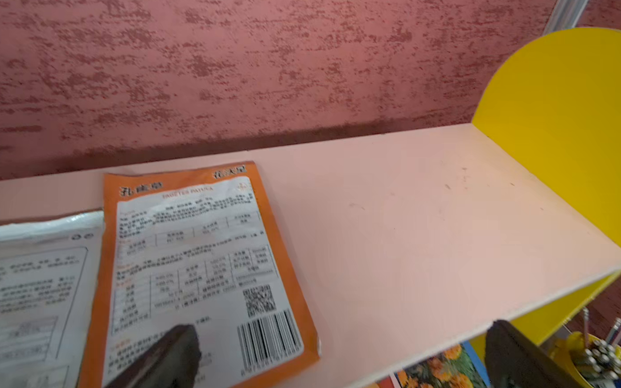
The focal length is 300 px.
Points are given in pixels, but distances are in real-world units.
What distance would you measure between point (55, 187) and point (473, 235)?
32.1cm

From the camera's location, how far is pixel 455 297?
0.194 m

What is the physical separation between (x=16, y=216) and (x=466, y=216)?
0.330 meters

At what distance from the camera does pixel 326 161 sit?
0.284 m

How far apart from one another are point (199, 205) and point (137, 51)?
0.204 m

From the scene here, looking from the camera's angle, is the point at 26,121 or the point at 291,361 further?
the point at 26,121

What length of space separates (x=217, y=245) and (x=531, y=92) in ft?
1.046

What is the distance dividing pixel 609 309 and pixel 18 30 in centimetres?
96.7

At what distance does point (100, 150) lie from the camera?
387 mm

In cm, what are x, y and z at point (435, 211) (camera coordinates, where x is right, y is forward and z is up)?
(10.7, 24.8, -1.3)

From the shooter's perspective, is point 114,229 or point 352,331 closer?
point 352,331

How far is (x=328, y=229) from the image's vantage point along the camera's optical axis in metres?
0.228

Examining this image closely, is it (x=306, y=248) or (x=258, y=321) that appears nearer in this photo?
(x=258, y=321)

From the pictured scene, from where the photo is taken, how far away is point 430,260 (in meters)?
0.213

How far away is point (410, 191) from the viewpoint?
0.860 feet

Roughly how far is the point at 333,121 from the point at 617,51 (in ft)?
1.125

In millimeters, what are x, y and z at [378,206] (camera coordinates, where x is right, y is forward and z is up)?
(58, 248, -9)

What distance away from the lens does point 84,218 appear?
0.723ft

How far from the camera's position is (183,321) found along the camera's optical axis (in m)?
0.176

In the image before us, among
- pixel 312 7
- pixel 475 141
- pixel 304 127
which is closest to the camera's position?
pixel 475 141

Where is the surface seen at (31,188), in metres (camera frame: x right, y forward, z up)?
(-0.202, 0.243, 0.005)

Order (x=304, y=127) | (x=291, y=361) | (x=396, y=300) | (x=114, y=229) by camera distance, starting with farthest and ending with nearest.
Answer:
(x=304, y=127) > (x=114, y=229) > (x=396, y=300) > (x=291, y=361)

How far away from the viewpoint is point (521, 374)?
0.247 ft
